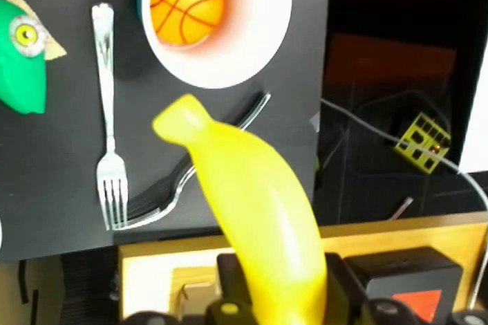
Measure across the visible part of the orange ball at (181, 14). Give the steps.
True size ≈ 5.7 cm
Edge pixels: (149, 14), (224, 14)
Size in pixels = 224 - 149 = 75 px
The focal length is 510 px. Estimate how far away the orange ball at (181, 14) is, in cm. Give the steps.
Depth = focal length × true size / size in pixels = 510 × 5.7 / 75 = 38.8 cm
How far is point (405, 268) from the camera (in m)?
0.53
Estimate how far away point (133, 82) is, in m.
0.44
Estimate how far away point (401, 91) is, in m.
1.46
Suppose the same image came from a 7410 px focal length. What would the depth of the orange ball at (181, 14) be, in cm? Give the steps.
Depth = focal length × true size / size in pixels = 7410 × 5.7 / 75 = 563.2 cm
